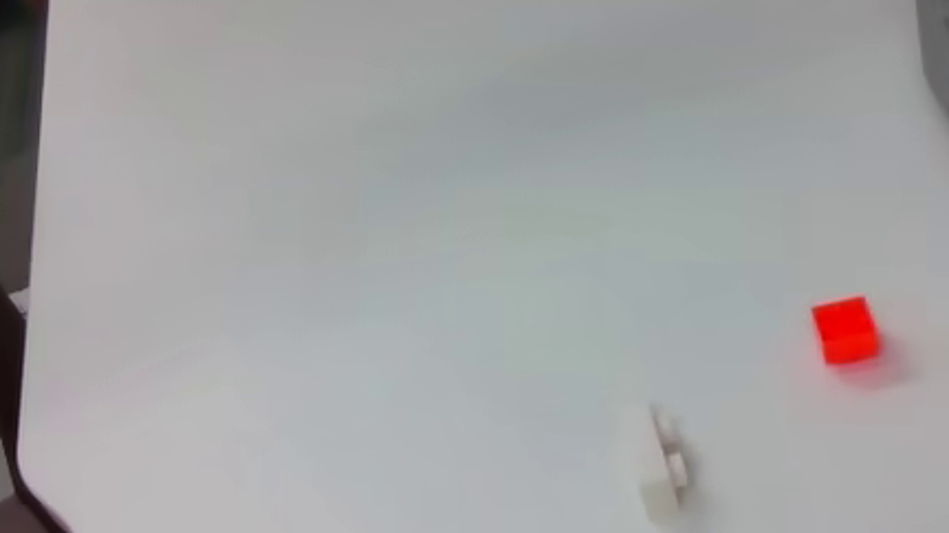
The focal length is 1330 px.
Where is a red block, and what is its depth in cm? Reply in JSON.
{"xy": [848, 335], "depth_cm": 38.2}
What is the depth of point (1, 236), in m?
2.152
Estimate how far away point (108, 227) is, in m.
0.547
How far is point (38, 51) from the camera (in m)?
2.558
